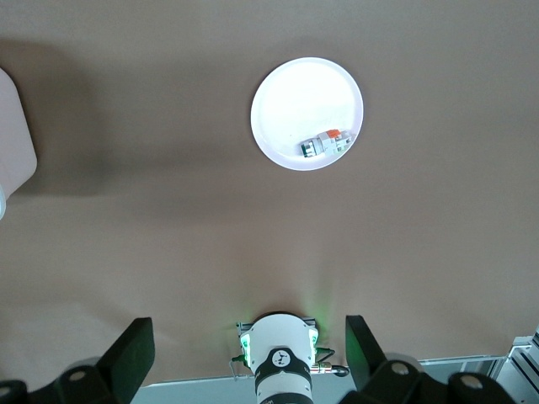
**Question:** The plate @ (309, 97) width (inches)?
**Answer:** 7.3 inches

**Question:** From the camera, how far is the plate @ (309, 97) (inches)?
**Answer:** 21.0 inches

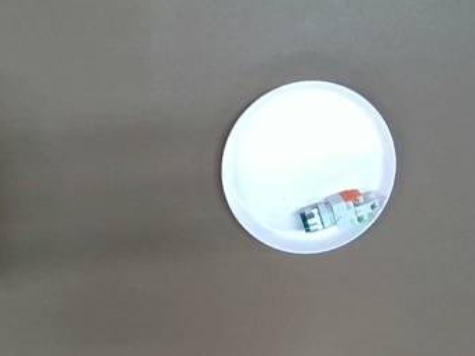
**Question:** From the camera, how far is the plate @ (311, 142) (inches)?
**Answer:** 22.6 inches

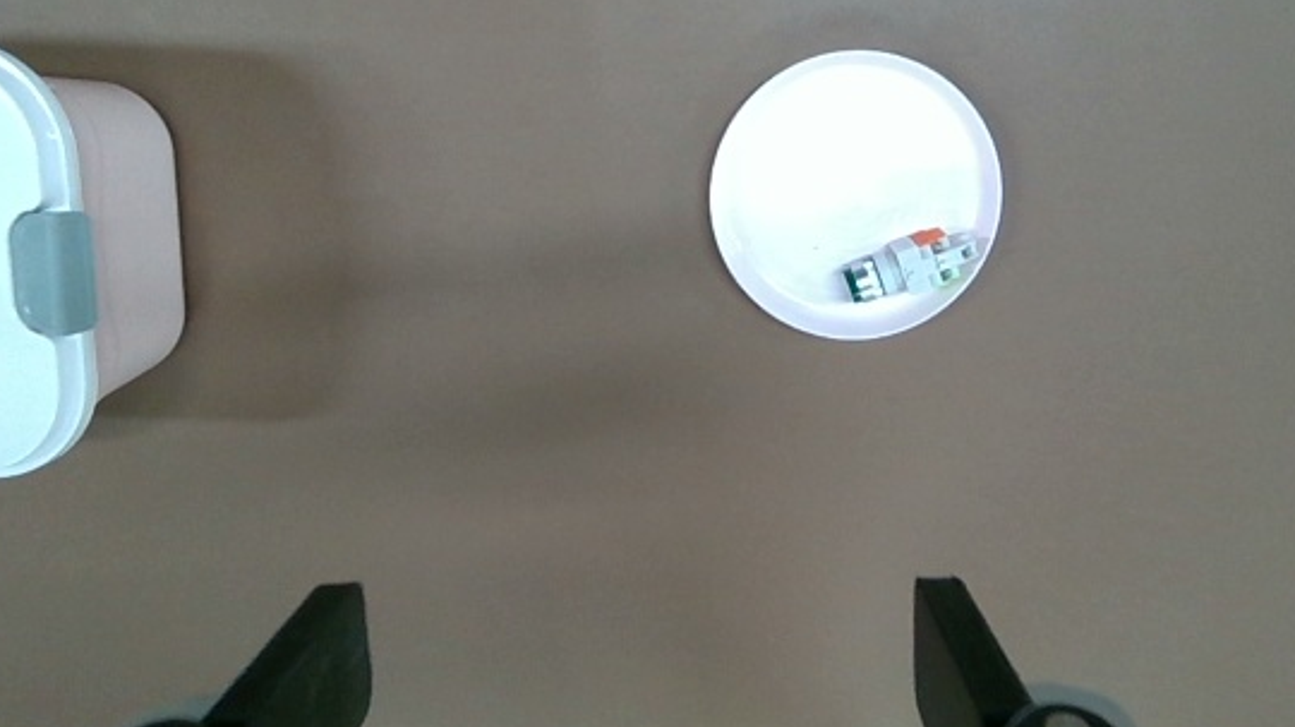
**Question:** From the camera, how far is the plate @ (854, 152) (inches)?
**Answer:** 23.7 inches

